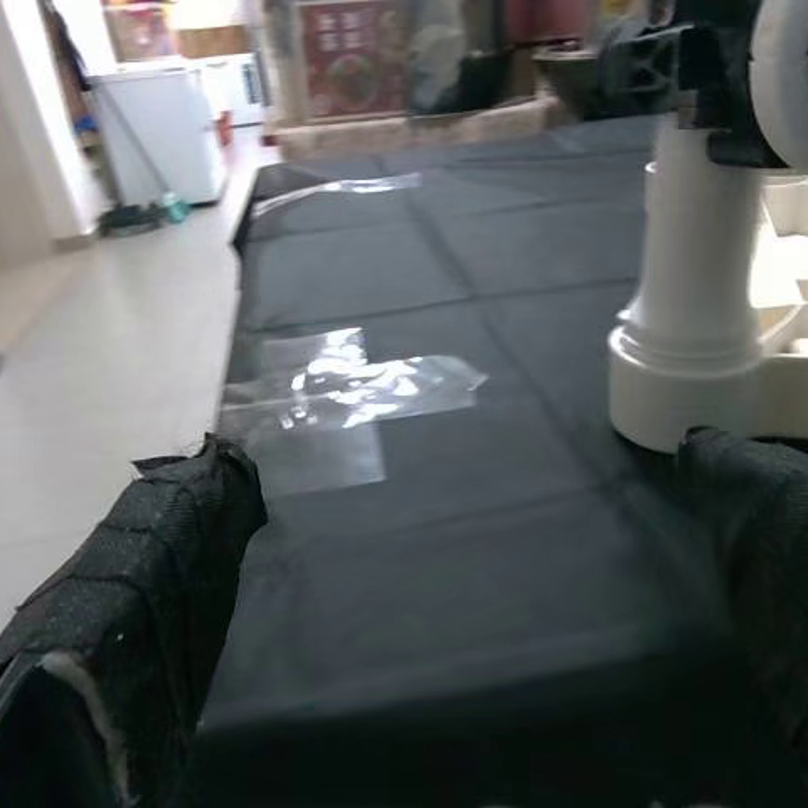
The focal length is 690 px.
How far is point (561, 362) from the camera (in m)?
0.34
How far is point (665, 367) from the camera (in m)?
0.25
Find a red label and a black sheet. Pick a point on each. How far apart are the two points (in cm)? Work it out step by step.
Red label: at (352, 37), depth ≈ 116.4 cm
Black sheet: at (487, 627), depth ≈ 19.9 cm
Gap in the image plane ≈ 72.0 cm
Depth gap = 116.4 - 19.9 = 96.5 cm
Straight-line distance = √(gap in the image plane² + depth gap²) = √(72.0² + 96.5²) = 120.4 cm
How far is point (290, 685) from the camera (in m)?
0.18
